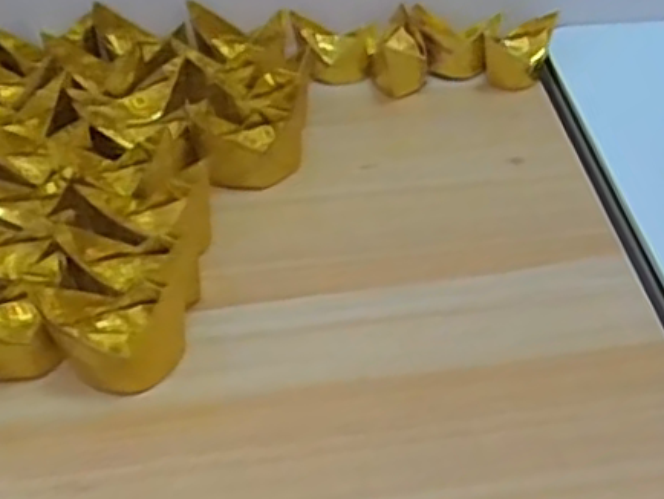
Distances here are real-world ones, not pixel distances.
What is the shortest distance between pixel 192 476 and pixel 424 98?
0.270m

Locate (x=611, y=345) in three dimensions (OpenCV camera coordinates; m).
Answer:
(0.116, 0.040, 0.355)

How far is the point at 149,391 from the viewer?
1.192ft

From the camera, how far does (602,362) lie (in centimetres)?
35.0

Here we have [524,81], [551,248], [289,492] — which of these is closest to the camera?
[289,492]

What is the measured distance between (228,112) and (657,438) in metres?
0.267

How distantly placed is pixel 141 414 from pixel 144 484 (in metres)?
0.032

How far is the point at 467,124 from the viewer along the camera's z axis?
49.0 centimetres

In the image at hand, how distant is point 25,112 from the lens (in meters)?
0.490

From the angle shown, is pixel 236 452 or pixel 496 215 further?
pixel 496 215

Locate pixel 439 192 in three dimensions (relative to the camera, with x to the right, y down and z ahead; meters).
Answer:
(0.056, -0.029, 0.451)

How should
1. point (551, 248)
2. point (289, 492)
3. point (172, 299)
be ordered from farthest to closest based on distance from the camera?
1. point (551, 248)
2. point (172, 299)
3. point (289, 492)

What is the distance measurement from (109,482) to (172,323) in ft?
0.221

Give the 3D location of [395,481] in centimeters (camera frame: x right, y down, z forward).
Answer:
(2.4, 8.7, 32.7)

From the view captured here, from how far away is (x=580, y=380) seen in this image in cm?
34.5

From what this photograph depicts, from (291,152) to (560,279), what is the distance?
155 millimetres

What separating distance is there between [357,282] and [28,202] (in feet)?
0.519

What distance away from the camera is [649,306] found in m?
0.380

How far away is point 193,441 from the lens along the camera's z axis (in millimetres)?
346

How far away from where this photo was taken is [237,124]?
0.467m

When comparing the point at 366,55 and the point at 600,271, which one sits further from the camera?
the point at 366,55

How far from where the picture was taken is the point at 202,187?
0.404 meters

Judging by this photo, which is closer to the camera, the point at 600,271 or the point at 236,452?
the point at 236,452
